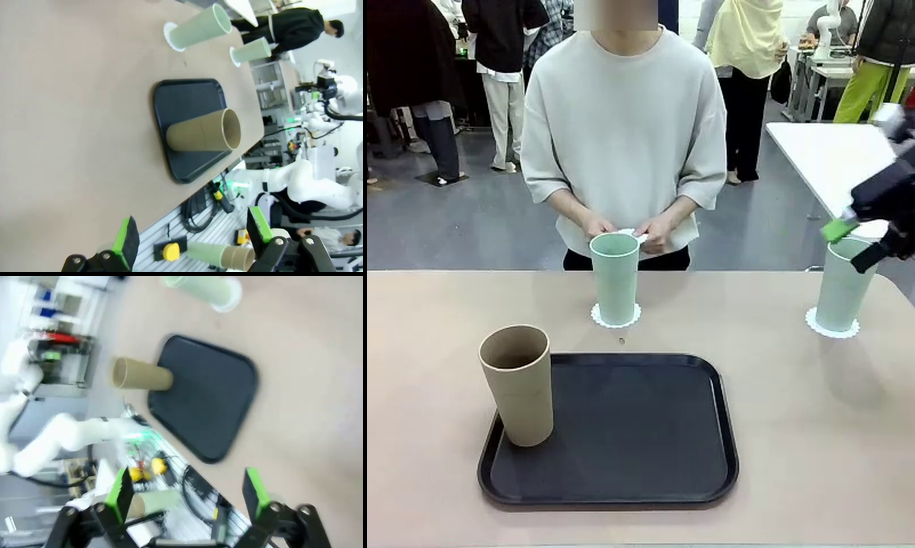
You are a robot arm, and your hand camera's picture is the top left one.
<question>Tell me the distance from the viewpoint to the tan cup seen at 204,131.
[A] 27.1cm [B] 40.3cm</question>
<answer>B</answer>
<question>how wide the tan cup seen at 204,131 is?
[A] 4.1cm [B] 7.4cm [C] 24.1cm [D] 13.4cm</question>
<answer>B</answer>
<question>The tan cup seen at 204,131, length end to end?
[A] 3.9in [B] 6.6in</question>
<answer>B</answer>
